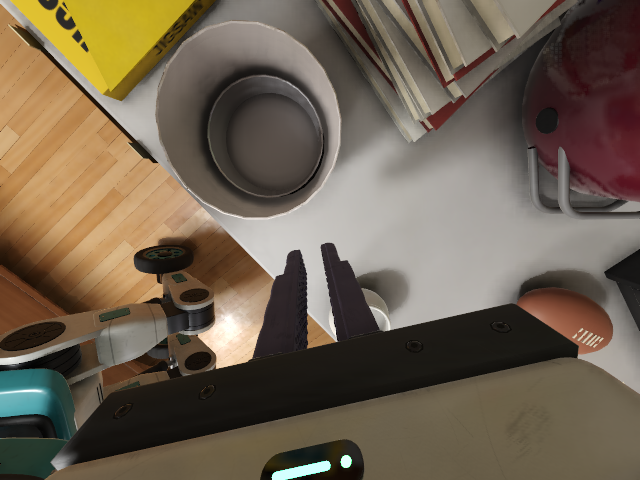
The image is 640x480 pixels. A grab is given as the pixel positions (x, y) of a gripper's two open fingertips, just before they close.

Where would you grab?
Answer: [[260, 78], [264, 7]]

